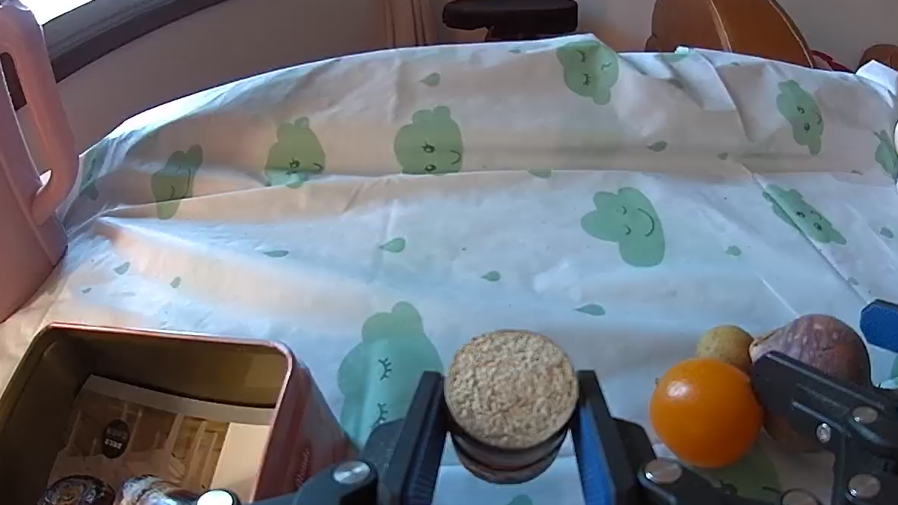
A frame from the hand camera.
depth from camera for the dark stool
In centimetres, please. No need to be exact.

170 centimetres

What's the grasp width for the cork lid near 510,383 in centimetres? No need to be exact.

3 centimetres

